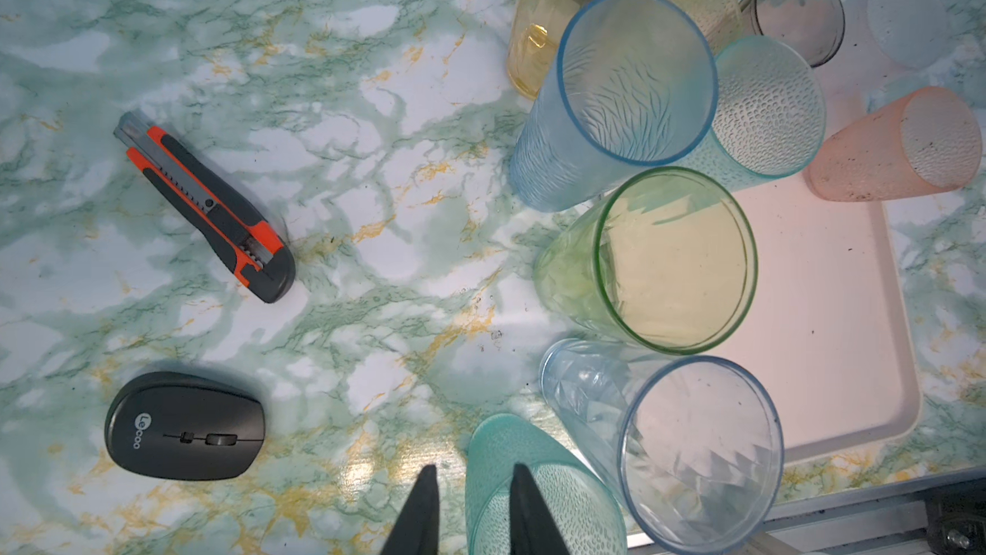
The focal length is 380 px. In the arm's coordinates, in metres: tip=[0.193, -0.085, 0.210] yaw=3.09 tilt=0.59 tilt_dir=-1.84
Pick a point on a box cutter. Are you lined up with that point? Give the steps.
Box cutter: at (238, 233)
Spot straight below the gripper: (430, 367)
Offset right in the picture: about -0.137 m
Offset up in the picture: about 0.092 m
Picture right, in the arm's axes = (cos(yaw), sin(yaw)) = (cos(3.09), sin(3.09)) = (-0.999, 0.052)
Picture up, in the arm's axes = (-sin(yaw), cos(yaw)) = (-0.052, -0.999)
Move = offset right * picture right + offset up * picture up = -0.137 * (-0.999, 0.052) + 0.092 * (-0.052, -0.999) = (0.132, -0.099) m
Target = tip + move = (0.193, -0.085) + (0.132, -0.099) = (0.325, -0.184) m
Distance to move = sqrt(0.132^2 + (-0.099)^2) = 0.165 m
Lined up (within 0.02 m)? 0.165 >= 0.02, so no
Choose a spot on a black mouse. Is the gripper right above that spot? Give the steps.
Black mouse: at (182, 422)
Spot straight below the gripper: (430, 367)
Offset right in the picture: about -0.161 m
Offset up in the picture: about -0.025 m
Picture right, in the arm's axes = (cos(yaw), sin(yaw)) = (cos(3.09), sin(3.09)) = (-0.999, 0.052)
Picture up, in the arm's axes = (-sin(yaw), cos(yaw)) = (-0.052, -0.999)
Move = offset right * picture right + offset up * picture up = -0.161 * (-0.999, 0.052) + (-0.025) * (-0.052, -0.999) = (0.162, 0.017) m
Target = tip + move = (0.193, -0.085) + (0.162, 0.017) = (0.355, -0.068) m
Distance to move = sqrt(0.162^2 + 0.017^2) = 0.163 m
Lined up (within 0.02 m)? 0.163 >= 0.02, so no
